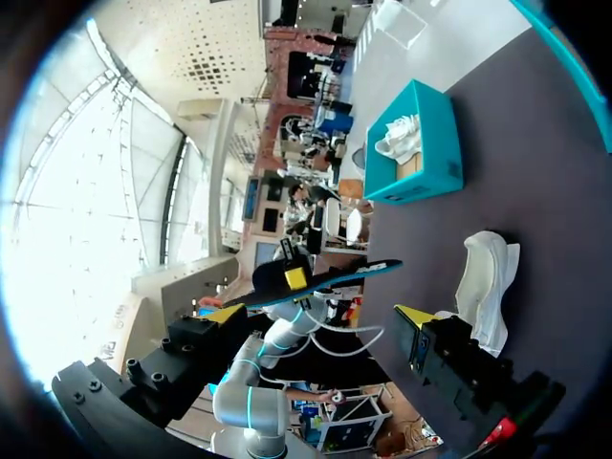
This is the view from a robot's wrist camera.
deeper object, the surface at (152, 252) vs the surface at (321, 245): the surface at (152, 252)
the surface at (477, 132) camera depth: 0.33 m
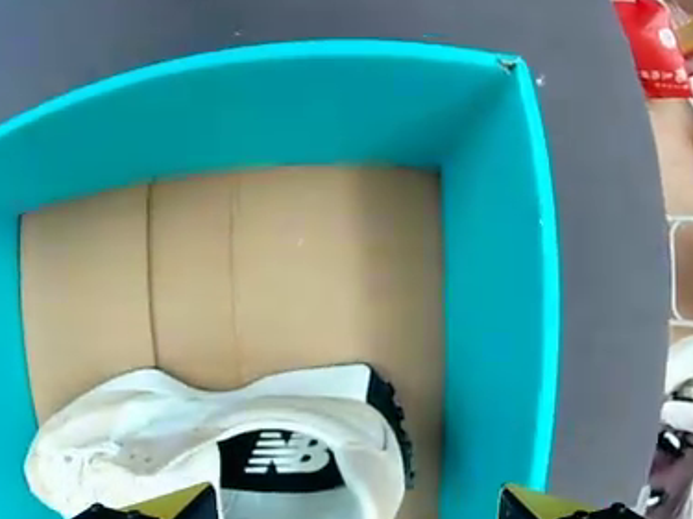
deeper object, the surface at (468, 120) vs the surface at (152, 298): the surface at (152, 298)
the surface at (206, 198) camera depth: 0.27 m
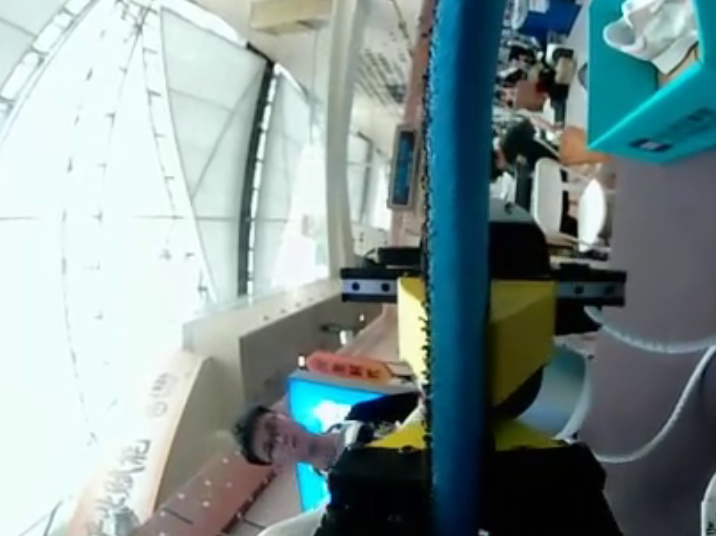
deeper object, the surface at (656, 216) vs the surface at (337, 396): the surface at (337, 396)
the surface at (284, 342) camera depth: 6.78 m
